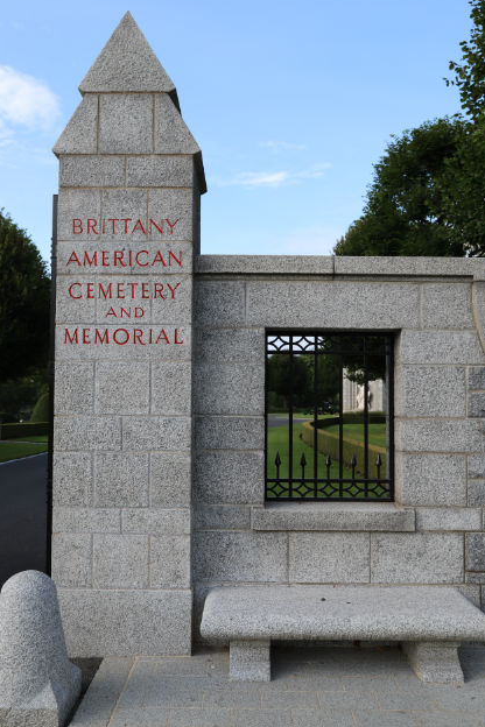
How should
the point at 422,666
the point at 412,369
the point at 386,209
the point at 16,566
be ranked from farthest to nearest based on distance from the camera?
the point at 386,209, the point at 16,566, the point at 412,369, the point at 422,666

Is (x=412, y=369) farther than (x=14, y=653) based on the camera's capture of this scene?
Yes

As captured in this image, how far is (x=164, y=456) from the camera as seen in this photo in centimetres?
505

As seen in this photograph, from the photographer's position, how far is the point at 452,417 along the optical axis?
5.33 m

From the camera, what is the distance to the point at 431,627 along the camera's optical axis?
435 cm

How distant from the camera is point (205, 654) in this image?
4.95 meters

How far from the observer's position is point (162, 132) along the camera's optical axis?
5224 mm

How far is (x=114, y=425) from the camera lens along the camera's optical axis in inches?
200

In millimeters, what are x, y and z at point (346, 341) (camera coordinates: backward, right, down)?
(-5639, 967, -199)

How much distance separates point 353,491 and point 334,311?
170 centimetres

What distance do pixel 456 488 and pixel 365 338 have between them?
1538mm

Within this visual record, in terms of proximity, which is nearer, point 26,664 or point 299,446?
point 26,664

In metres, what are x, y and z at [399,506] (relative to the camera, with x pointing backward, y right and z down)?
(-5.38, 1.39, 1.27)

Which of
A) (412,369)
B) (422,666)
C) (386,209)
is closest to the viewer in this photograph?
(422,666)

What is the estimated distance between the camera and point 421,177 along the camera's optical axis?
20481 millimetres

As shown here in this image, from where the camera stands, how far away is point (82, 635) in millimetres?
4936

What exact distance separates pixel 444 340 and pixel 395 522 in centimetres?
164

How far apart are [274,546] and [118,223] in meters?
3.08

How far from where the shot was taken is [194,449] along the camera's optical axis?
5.28 metres

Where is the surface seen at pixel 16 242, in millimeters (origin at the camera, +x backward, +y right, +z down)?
(-25580, -9506, -5081)

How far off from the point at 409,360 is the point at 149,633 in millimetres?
3178

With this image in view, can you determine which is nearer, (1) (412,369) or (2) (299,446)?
(1) (412,369)

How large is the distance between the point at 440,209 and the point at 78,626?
49.2ft
